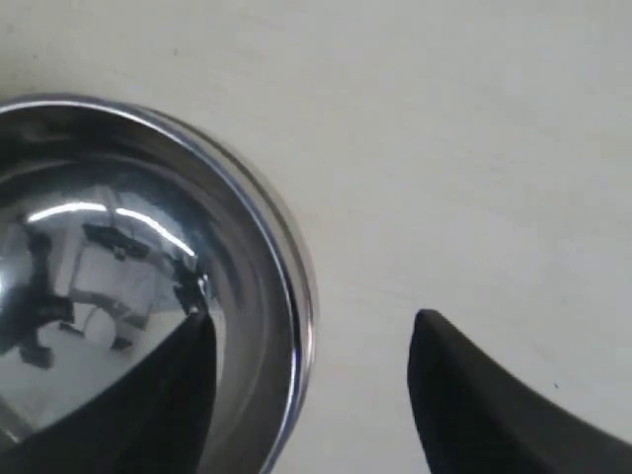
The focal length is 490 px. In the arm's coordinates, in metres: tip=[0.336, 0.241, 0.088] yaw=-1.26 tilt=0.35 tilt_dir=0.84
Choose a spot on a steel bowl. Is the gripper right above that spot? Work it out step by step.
Steel bowl: at (132, 199)
Spot straight below the gripper: (347, 279)
Error right in the image ≈ -0.067 m
Error up in the image ≈ 0.033 m
Image right, in the arm's axes = (cos(yaw), sin(yaw)) = (cos(-1.26), sin(-1.26)) = (0.306, -0.952)
Image up, in the arm's axes = (-sin(yaw), cos(yaw)) = (0.952, 0.306)
Move = error right × image right + error up × image up = -0.067 × (0.306, -0.952) + 0.033 × (0.952, 0.306) = (0.011, 0.074) m
Target = tip + move = (0.336, 0.241) + (0.011, 0.074) = (0.347, 0.315) m
Length of the move = √(0.011² + 0.074²) = 0.075 m
Lined up (within 0.02 m)? 0.075 ≥ 0.02, so no
